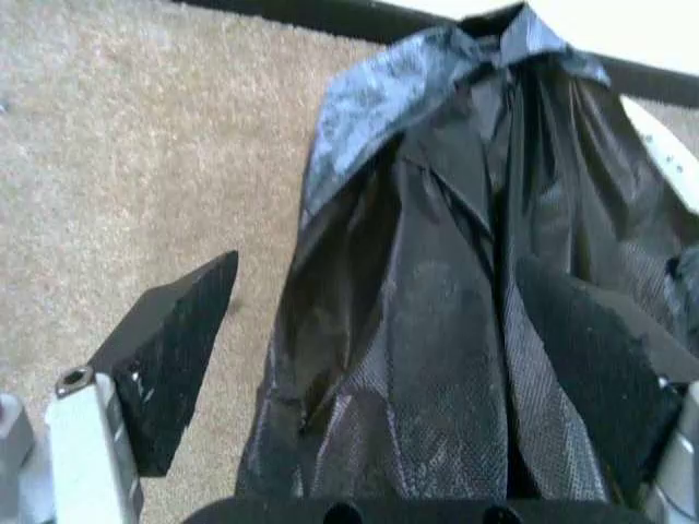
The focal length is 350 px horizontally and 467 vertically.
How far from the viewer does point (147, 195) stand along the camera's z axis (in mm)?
396

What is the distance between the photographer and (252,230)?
0.418 metres

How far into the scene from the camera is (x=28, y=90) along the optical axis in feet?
1.265

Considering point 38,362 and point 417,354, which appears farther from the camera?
point 38,362

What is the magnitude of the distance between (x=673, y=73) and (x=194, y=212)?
2.620ft

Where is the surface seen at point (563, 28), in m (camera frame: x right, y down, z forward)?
(0.319, -0.264, 0.527)

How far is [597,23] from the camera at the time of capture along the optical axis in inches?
20.72

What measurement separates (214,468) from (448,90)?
329mm

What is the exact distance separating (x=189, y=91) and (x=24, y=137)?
0.564ft

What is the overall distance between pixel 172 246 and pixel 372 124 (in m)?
0.284

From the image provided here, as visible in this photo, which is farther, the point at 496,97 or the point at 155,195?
the point at 155,195

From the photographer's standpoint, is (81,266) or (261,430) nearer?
(261,430)

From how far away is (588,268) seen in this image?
0.166 meters

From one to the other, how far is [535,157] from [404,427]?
0.403 ft

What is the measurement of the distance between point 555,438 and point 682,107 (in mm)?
821

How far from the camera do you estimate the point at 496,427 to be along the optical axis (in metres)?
0.143

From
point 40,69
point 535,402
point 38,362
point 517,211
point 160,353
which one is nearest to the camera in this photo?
point 160,353

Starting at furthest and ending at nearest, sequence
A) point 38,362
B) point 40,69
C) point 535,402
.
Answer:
point 40,69 → point 38,362 → point 535,402

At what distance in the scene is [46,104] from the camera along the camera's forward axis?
387 mm

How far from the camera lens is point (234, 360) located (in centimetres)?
37.8

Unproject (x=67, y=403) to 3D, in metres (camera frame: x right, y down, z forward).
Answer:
(-0.053, 0.020, 0.066)

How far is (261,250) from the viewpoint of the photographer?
0.416m

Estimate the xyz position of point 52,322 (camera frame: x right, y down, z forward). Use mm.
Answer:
(-289, 42, 342)
